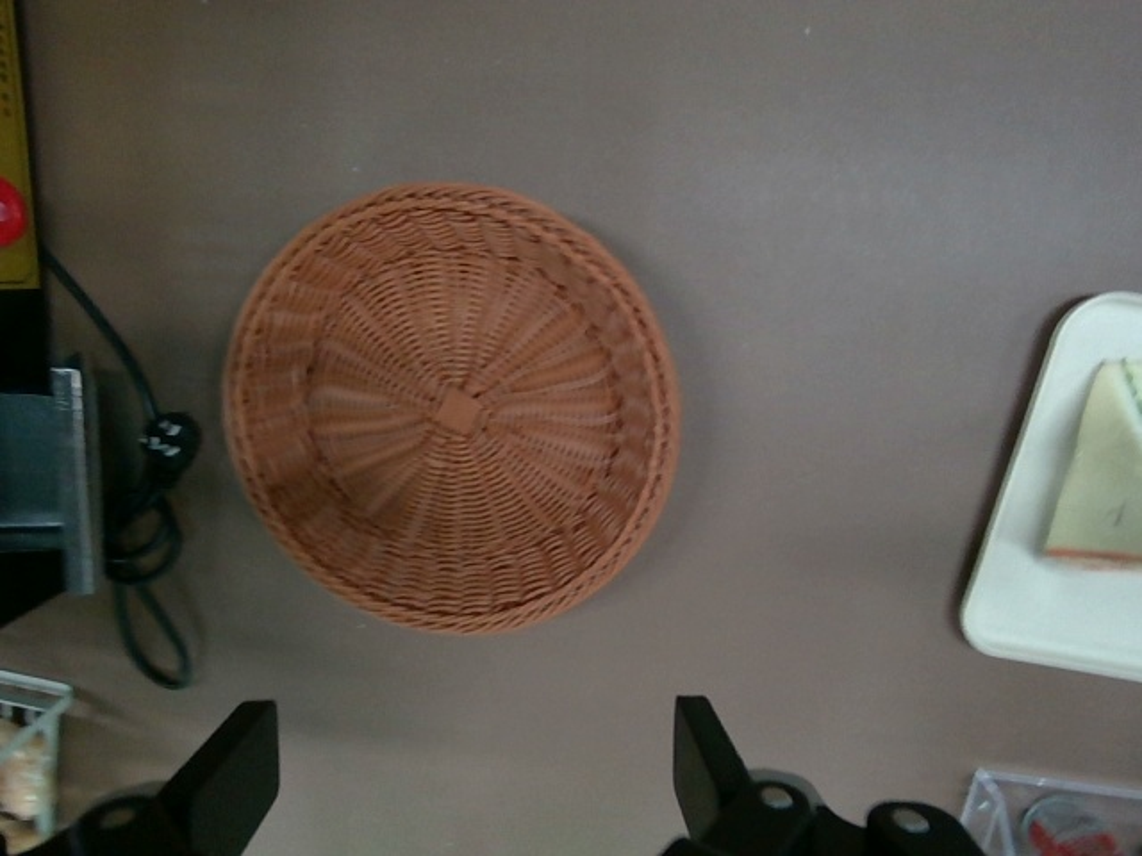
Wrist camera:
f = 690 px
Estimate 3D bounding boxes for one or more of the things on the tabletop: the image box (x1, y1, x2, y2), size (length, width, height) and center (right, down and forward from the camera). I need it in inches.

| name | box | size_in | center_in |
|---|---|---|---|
| brown wicker basket | [225, 184, 680, 633] | [11.0, 10.8, 2.3] | [-2.9, -0.4, 18.2] |

